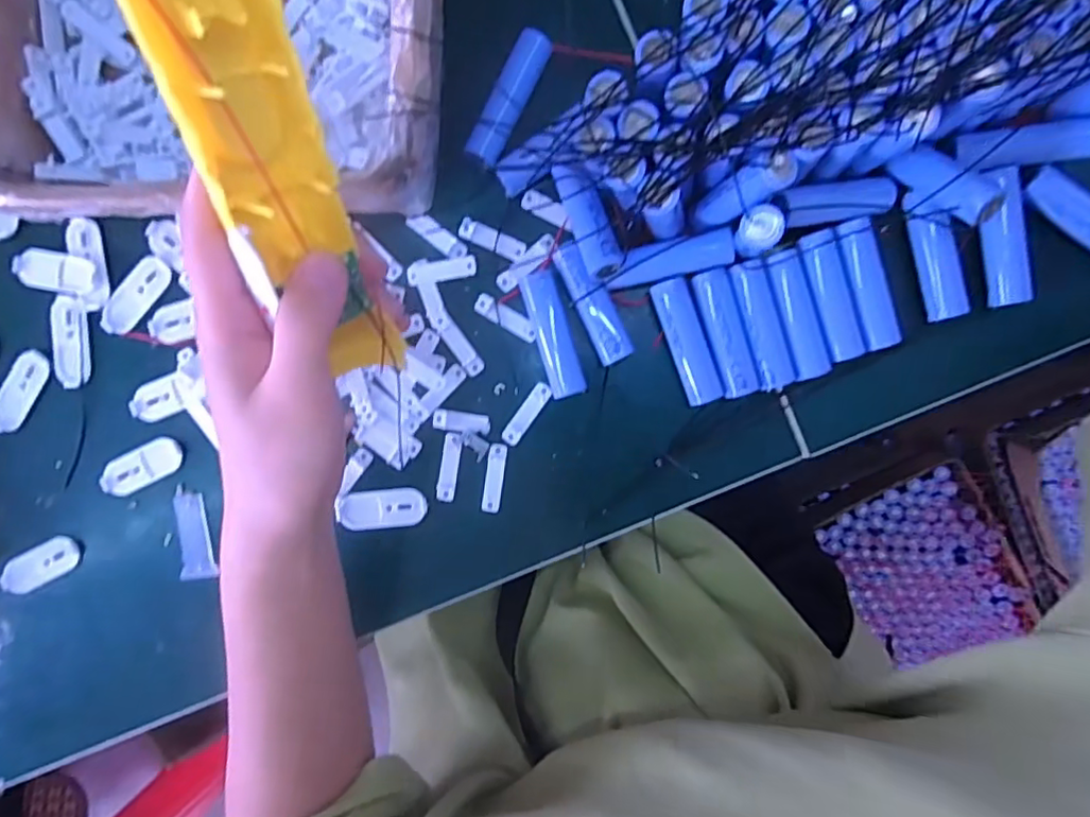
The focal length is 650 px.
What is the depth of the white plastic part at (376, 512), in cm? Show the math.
Edges: (336, 513), (428, 505)
Real size ~ 5.1 cm
Apparent size = sqrt((428 - 336)**2 + (513 - 505)**2) = 92 px
Distance from the camera = focal length * real size / apparent size = 650 * 5.1 / 92 = 36.0 cm
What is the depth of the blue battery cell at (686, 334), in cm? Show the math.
Edges: (665, 281), (707, 404)
Real size ~ 6.8 cm
Apparent size = sqrt((707 - 665)**2 + (404 - 281)**2) = 130 px
Distance from the camera = focal length * real size / apparent size = 650 * 6.8 / 130 = 34.0 cm
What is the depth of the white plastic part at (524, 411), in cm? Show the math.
Edges: (547, 385), (505, 443)
Real size ~ 3.9 cm
Apparent size = sqrt((547 - 505)**2 + (443 - 385)**2) = 72 px
Distance from the camera = focal length * real size / apparent size = 650 * 3.9 / 72 = 35.2 cm
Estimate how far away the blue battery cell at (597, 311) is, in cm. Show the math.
Edges: (564, 242), (620, 362)
Real size ~ 6.8 cm
Apparent size = sqrt((620 - 564)**2 + (362 - 242)**2) = 132 px
Distance from the camera = focal length * real size / apparent size = 650 * 6.8 / 132 = 33.5 cm
